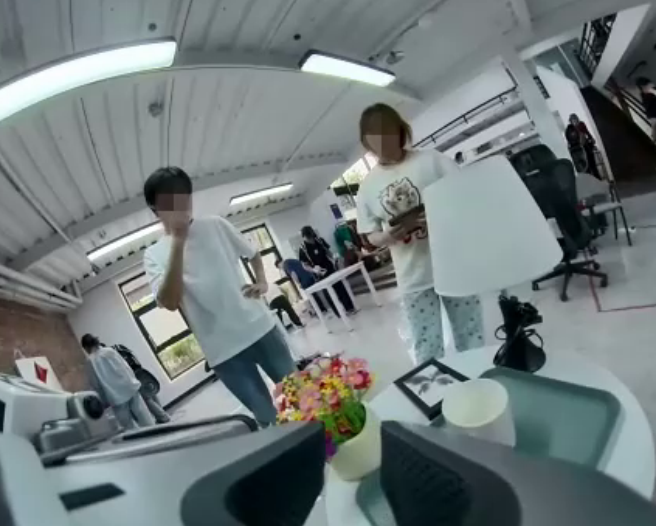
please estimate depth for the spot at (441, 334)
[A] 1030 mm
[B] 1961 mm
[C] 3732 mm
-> A
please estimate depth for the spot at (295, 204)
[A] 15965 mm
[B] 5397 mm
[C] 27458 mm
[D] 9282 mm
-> B
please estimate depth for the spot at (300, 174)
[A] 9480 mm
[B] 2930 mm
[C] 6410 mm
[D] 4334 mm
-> D
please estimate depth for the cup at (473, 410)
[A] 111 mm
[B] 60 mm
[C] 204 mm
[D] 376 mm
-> C
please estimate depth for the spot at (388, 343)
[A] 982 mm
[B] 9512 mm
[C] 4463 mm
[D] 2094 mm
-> D
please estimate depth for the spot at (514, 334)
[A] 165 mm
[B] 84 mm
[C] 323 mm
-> C
